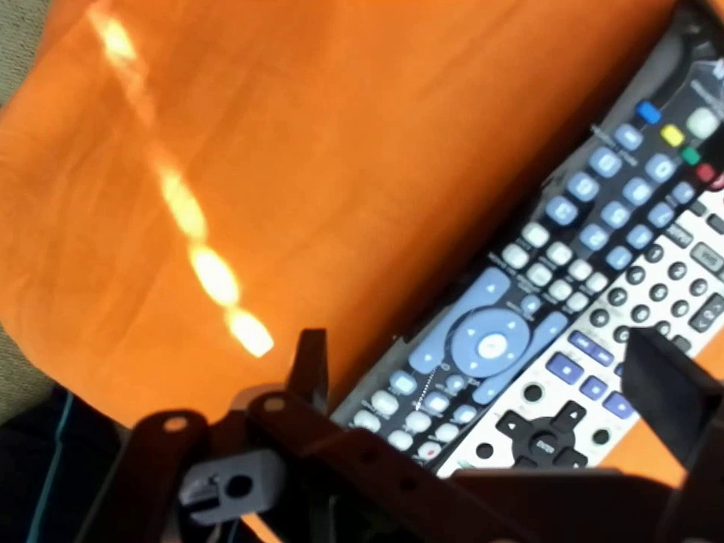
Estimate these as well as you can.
Can you tell how far the surface at (639, 426) is from the camera, in centimeters? Digits only.
21.3
How far does the camera sit from the surface at (531, 78), in centimeters? Digits only.
16.8
Has the surface at (403, 369) got more than 30 centimetres of space between it and the camera? True or false?
false
The surface at (689, 203) — depth, in centimeters? Digits only.
17.0
How far back from the lens is the surface at (260, 393), in centimeters? Digits only.
11.8
Given the surface at (532, 95) and the surface at (50, 346), return the one farther from the camera.
surface at (50, 346)
Q: distance between the surface at (639, 426) and the surface at (260, 393), in centimeters? Digits only.
16.4
